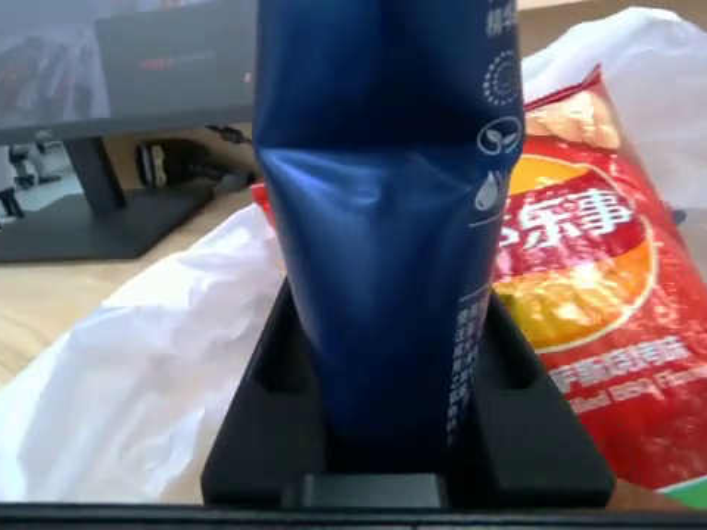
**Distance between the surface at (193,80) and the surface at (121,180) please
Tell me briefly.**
Looks like 28.3 cm.

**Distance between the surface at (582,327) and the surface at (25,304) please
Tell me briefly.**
Looks like 43.0 cm.

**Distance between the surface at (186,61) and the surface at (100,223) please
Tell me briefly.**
Looks like 20.9 cm.

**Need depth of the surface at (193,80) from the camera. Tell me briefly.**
About 44.1 cm from the camera.

